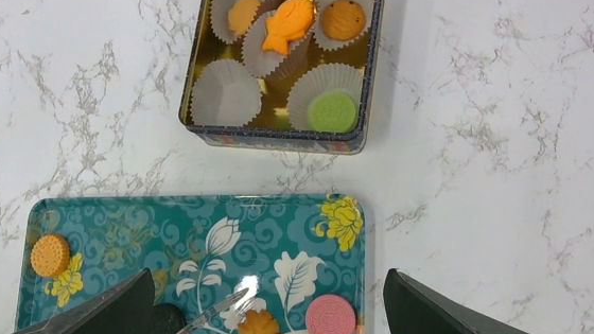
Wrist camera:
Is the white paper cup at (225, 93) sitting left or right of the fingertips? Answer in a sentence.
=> Compared with the jaws, the white paper cup at (225, 93) is off to the left.
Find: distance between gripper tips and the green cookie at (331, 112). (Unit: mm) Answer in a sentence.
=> The gap between the jaw tips and the green cookie at (331, 112) is about 276mm.
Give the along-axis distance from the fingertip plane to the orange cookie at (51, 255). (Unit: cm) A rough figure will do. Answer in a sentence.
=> Along the tool axis, the orange cookie at (51, 255) sits beyond the tool tip by 19cm.
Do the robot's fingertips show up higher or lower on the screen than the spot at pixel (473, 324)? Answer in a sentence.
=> In the photo, the robot's fingertips appear higher than the spot at pixel (473, 324).
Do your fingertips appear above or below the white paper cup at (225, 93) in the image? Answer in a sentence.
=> In the image, the fingertips are below the white paper cup at (225, 93).
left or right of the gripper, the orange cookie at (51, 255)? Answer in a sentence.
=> Horizontally, the orange cookie at (51, 255) is offset from the gripper to the left.
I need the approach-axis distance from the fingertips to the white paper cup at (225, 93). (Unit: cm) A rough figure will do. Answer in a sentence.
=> The white paper cup at (225, 93) lies ahead of the gripper tips, along the gripper axis, by 30cm.
